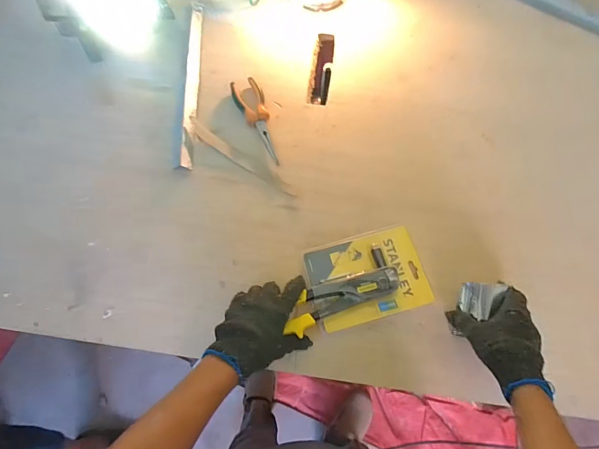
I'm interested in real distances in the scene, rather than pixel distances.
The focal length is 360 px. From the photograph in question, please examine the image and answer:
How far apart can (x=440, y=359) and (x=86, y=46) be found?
0.833 meters

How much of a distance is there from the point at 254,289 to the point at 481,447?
103.4 centimetres

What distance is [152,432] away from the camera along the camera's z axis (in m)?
0.331

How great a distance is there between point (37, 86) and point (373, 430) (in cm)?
133.0

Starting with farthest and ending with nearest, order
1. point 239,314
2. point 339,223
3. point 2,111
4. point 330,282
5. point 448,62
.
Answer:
1. point 2,111
2. point 448,62
3. point 339,223
4. point 330,282
5. point 239,314

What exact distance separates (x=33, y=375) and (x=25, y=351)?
0.088 metres

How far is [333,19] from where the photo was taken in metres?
0.758

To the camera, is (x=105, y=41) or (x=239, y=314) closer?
(x=239, y=314)

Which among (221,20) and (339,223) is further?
(221,20)

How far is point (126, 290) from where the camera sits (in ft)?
1.827

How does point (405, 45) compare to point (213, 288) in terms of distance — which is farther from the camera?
point (405, 45)

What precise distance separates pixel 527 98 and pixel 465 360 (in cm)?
48.6

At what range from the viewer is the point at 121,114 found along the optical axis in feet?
2.279

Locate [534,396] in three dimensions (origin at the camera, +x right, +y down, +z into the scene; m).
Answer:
(0.264, 0.194, 0.403)

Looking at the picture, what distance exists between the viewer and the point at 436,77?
2.302 ft

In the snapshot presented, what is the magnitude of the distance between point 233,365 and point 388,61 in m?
0.639

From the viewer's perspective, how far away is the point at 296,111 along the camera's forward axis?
26.96 inches

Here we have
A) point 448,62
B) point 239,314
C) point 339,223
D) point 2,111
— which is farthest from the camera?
point 2,111

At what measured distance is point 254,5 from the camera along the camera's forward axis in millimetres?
760

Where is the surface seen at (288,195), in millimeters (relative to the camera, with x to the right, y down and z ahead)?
(-19, -51, 631)

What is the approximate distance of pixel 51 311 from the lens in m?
0.553

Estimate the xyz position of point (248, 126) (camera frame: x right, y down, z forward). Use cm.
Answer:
(-9.4, -18.2, 66.5)

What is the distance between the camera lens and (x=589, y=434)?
1.128 m
